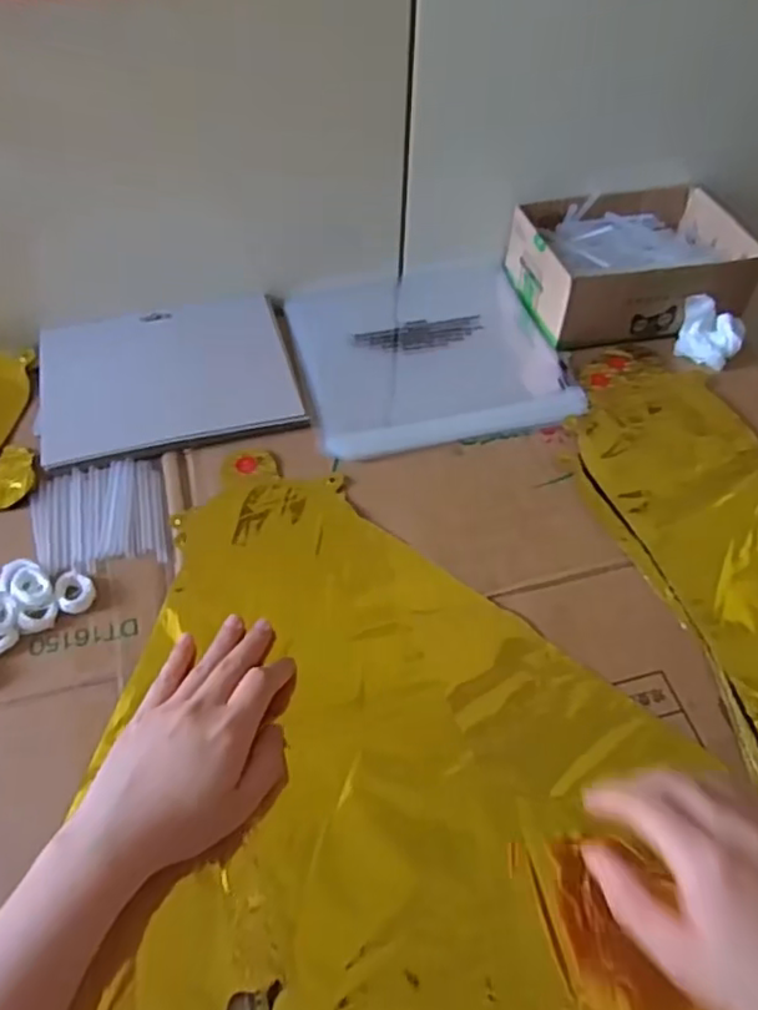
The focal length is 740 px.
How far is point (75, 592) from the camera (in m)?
0.461
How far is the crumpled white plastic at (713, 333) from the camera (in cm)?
62.1
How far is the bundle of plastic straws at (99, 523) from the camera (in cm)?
50.5
